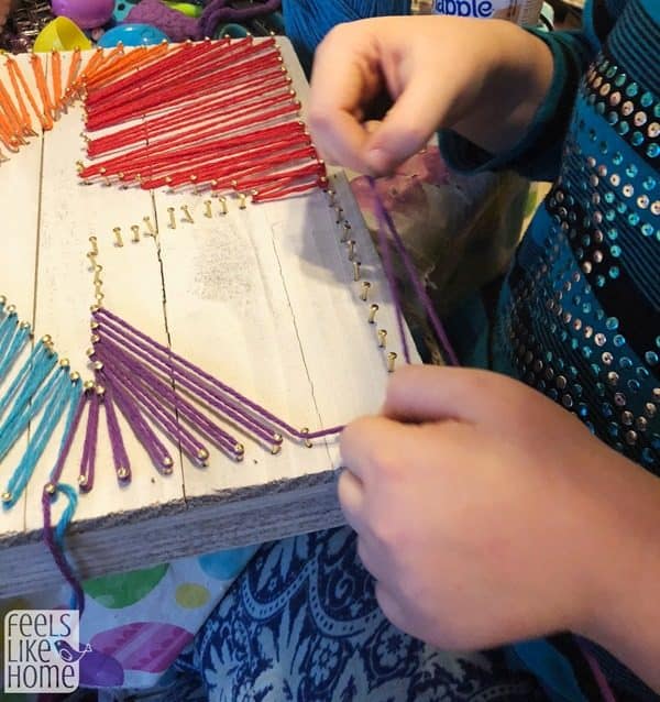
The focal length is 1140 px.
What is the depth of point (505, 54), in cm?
65.7
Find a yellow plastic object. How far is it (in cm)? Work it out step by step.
Location: (61, 36)
Edge pixels: (35, 40), (86, 36)
Size in pixels = sqrt((86 - 35)^2 + (40 - 36)^2) = 51 px
Physical size: about 3.8 cm
Distance = focal length * physical size / size in pixels = 1140 * 3.8 / 51 = 84.9 cm
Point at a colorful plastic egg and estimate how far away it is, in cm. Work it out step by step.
Location: (132, 35)
Edge pixels: (99, 40), (166, 34)
Size in pixels = sqrt((166 - 99)^2 + (40 - 34)^2) = 67 px
Physical size: about 5.0 cm
Distance = focal length * physical size / size in pixels = 1140 * 5.0 / 67 = 85.1 cm
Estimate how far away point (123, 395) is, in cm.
58.3
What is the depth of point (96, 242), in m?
0.656
